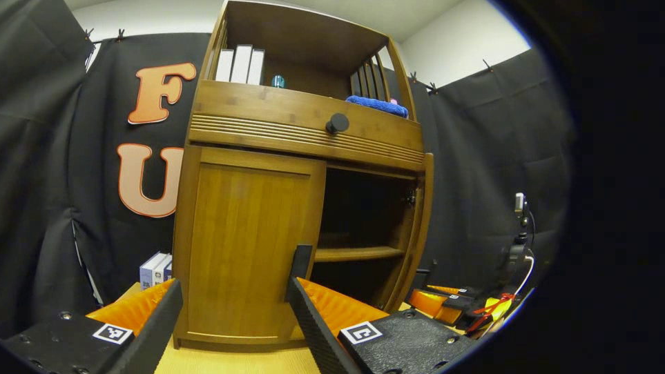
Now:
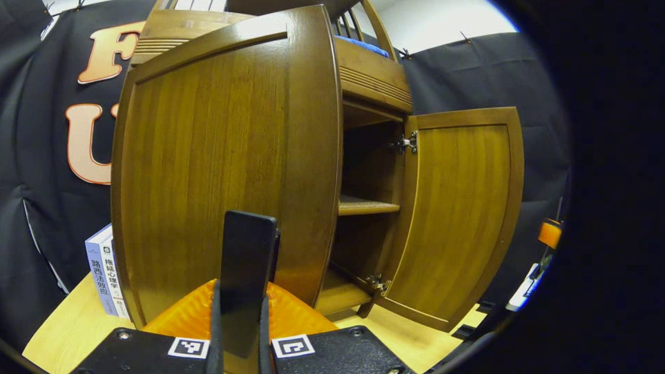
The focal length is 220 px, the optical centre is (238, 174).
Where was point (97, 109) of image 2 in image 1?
[147, 150]
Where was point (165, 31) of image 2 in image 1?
[215, 107]
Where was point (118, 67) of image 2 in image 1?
[165, 112]
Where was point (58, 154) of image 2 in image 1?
[108, 183]
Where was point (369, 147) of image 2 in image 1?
[385, 198]
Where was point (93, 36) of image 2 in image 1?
[139, 74]
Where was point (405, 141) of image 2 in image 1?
[413, 197]
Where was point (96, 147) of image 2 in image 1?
[146, 184]
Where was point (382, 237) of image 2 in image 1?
[387, 276]
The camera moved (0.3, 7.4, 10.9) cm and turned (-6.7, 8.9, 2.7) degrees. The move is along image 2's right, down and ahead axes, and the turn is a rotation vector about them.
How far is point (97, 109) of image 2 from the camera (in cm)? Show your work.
Match in image 1: (147, 150)
Lens distortion: too large to triangulate
Depth ≈ 61.1 cm
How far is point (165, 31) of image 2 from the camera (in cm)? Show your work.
Match in image 1: (215, 107)
Lens distortion: too large to triangulate
Depth ≈ 27.3 cm
